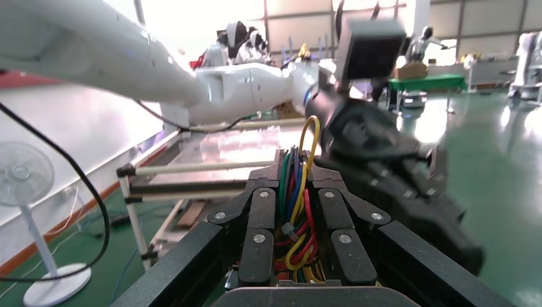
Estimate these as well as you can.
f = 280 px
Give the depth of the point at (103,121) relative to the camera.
116.6 inches

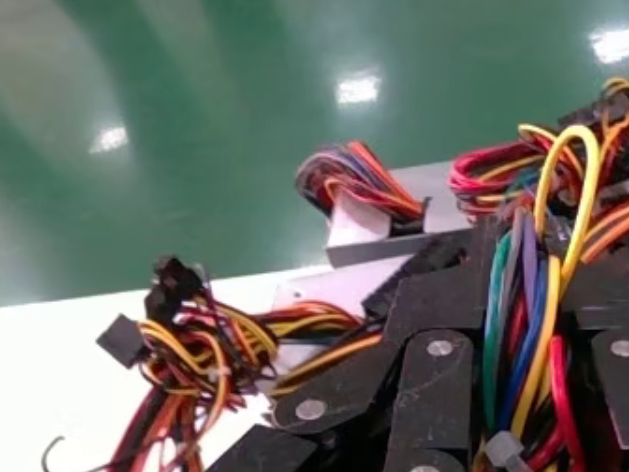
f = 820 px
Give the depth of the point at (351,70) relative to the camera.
89.8 inches

